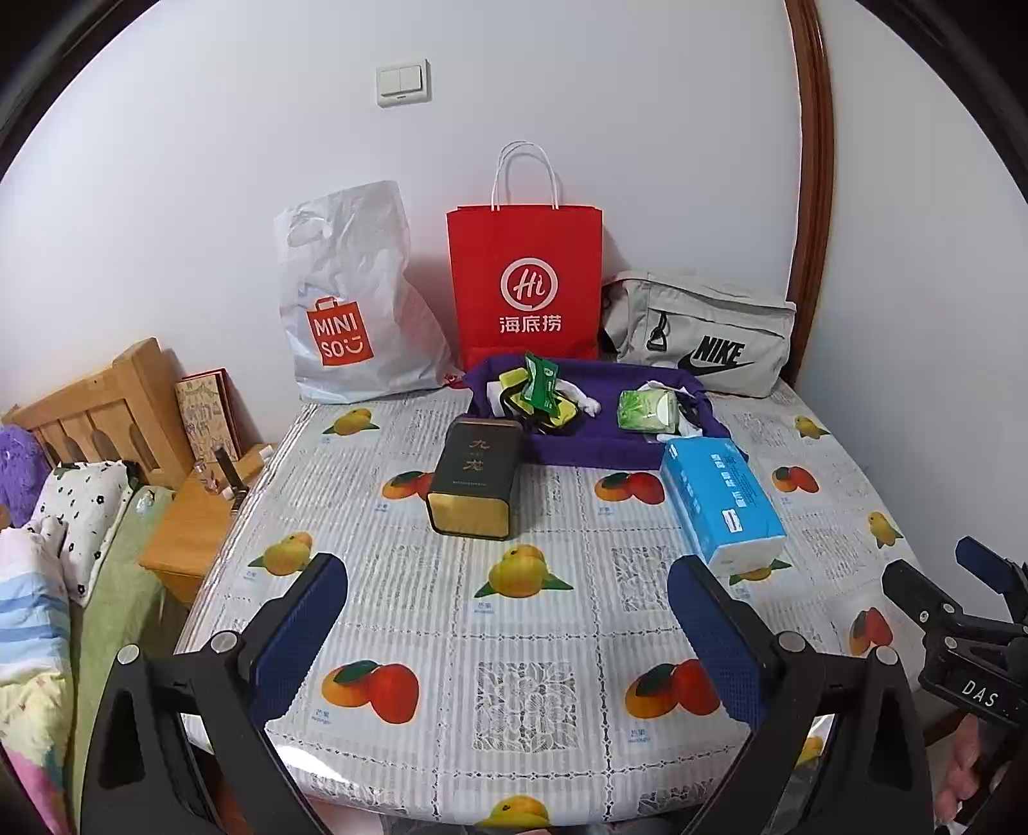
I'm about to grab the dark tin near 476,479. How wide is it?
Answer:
8.0cm
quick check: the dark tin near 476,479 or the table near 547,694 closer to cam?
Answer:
The table
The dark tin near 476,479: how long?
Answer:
13.2cm
